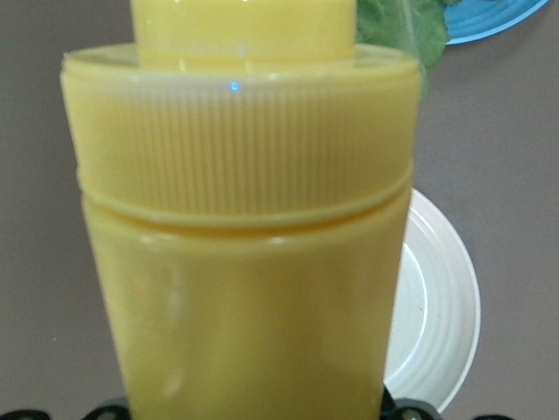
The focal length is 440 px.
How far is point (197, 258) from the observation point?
6.8cm

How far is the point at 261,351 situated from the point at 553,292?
0.945ft

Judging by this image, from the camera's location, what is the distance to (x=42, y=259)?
1.120 ft

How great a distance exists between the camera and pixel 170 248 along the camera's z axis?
68mm

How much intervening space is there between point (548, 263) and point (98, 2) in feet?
1.203

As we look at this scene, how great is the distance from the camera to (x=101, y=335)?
339 millimetres

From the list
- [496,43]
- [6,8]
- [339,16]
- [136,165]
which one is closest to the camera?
[136,165]

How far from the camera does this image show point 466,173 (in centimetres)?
29.2

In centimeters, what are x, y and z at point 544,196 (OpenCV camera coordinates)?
(18.0, -0.9, 28.5)

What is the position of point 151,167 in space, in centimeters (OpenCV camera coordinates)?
(-1.8, -0.6, 6.5)

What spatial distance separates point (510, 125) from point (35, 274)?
36.1 cm

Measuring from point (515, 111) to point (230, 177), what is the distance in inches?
11.18

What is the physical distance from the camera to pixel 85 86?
0.065 meters

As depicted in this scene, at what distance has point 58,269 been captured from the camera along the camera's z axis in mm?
340

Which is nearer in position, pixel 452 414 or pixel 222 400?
pixel 222 400

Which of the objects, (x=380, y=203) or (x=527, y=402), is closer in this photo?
(x=380, y=203)

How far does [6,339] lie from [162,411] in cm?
32.8

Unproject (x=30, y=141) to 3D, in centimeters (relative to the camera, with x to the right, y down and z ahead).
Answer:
(-18.5, -5.1, 33.7)

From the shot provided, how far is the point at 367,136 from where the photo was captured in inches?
2.76

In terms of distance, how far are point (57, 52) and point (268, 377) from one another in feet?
1.087

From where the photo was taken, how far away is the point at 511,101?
28.5 cm

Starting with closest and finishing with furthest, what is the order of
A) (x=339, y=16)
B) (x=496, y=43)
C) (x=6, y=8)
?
(x=339, y=16) → (x=496, y=43) → (x=6, y=8)
